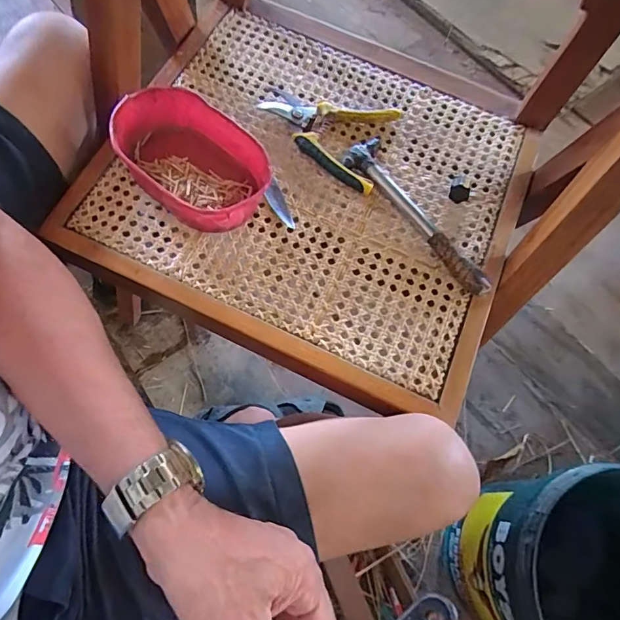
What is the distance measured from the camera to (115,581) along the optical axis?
1.191 feet

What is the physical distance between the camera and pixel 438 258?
53.6cm

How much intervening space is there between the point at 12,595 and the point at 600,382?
1098 millimetres

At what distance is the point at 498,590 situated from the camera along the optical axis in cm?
66.0

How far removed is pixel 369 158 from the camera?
1.869ft

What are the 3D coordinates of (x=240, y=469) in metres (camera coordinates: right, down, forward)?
(-0.062, 0.140, 0.393)

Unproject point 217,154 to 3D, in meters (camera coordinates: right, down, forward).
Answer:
(-0.116, -0.193, 0.552)

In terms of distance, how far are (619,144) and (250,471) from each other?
1.417ft

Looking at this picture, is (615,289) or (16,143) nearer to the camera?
(16,143)

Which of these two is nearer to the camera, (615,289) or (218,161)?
(218,161)

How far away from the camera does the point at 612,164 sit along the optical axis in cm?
42.3

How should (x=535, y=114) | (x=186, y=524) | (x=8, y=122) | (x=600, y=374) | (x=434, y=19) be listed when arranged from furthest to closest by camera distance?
(x=434, y=19) > (x=600, y=374) > (x=535, y=114) > (x=8, y=122) > (x=186, y=524)

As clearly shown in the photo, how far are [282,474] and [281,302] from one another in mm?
190

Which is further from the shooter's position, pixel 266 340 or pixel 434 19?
pixel 434 19

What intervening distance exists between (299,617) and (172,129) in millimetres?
520

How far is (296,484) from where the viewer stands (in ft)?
1.22

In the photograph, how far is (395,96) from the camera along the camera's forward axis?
0.63 meters

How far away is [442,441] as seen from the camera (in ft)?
1.35

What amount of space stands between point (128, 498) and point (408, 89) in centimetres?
61.1

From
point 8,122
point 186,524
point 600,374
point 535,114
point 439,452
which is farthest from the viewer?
point 600,374

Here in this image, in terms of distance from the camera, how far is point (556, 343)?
1.05 metres

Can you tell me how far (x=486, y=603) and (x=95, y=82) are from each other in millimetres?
907

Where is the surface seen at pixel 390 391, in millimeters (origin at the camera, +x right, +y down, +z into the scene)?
(82, 84, 479)
